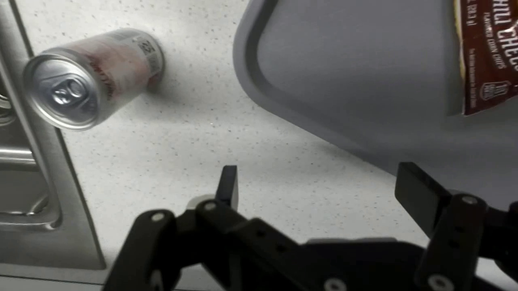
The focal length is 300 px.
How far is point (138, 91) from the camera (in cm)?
24.3
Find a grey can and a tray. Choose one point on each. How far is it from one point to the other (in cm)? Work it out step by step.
Grey can: pixel (100, 76), depth ≈ 19.3 cm
Tray: pixel (343, 60), depth ≈ 26.9 cm
Difference in the image plane ≈ 18.3 cm
Depth difference = 26.9 - 19.3 = 7.6 cm
Straight-line distance = sqrt(difference in the image plane^2 + depth difference^2) = sqrt(18.3^2 + 7.6^2) = 19.8 cm
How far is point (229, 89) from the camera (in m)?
0.294
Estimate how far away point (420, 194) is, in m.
0.135
